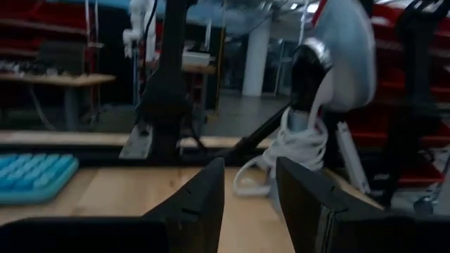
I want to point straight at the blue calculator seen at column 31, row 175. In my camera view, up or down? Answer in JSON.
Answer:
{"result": "down"}
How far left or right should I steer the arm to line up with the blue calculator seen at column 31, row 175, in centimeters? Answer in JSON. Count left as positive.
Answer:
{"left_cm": 28.1}
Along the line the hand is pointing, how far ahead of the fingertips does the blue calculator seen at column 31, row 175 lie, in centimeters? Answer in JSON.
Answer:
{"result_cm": 17.5}
